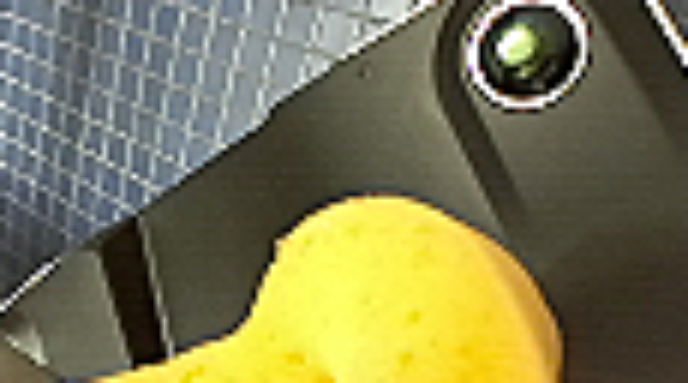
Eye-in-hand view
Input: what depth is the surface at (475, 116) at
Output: About 26.7 centimetres.
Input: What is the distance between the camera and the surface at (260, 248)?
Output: The depth is 39.2 centimetres.
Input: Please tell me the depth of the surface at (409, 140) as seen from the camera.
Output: It's roughly 28.8 centimetres from the lens.
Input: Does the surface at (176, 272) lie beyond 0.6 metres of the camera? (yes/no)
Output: No
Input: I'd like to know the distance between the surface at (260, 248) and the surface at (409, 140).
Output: ~16.0 centimetres
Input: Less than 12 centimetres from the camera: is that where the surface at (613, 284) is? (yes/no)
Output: No
